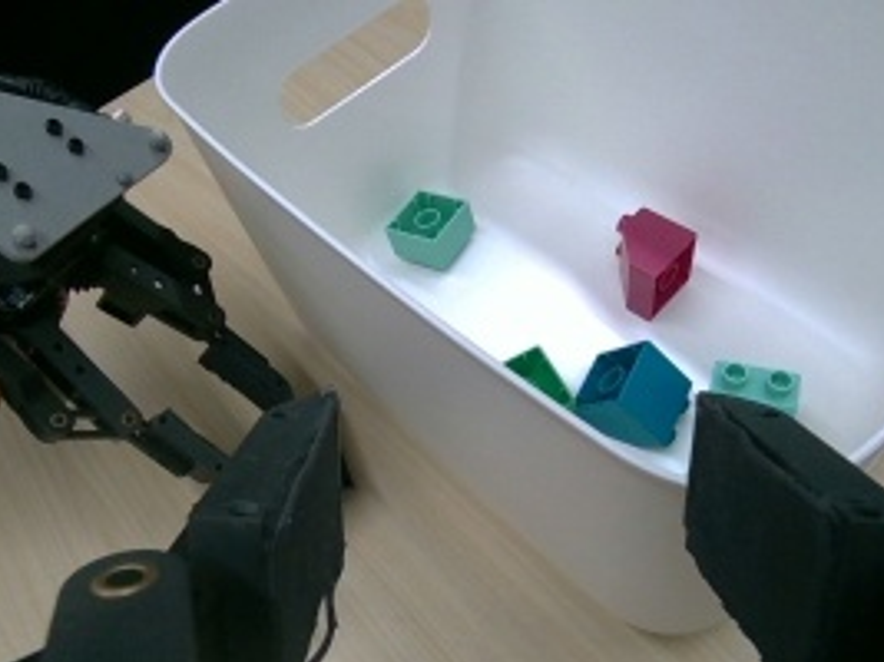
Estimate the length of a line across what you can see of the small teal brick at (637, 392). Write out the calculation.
Actual size ≈ 4.2 cm
Endpoints: (589, 368), (681, 414)
Size in pixels = √((681 - 589)² + (414 - 368)²) = 103 px
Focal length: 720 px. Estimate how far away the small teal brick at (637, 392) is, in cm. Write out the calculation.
Depth = focal length × actual size / size in pixels = 720 × 4.2 / 103 = 29.4 cm
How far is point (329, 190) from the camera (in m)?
0.341
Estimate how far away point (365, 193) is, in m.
0.357
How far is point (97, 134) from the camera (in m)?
0.207
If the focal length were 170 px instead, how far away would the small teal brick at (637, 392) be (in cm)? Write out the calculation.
Depth = focal length × actual size / size in pixels = 170 × 4.2 / 103 = 6.9 cm
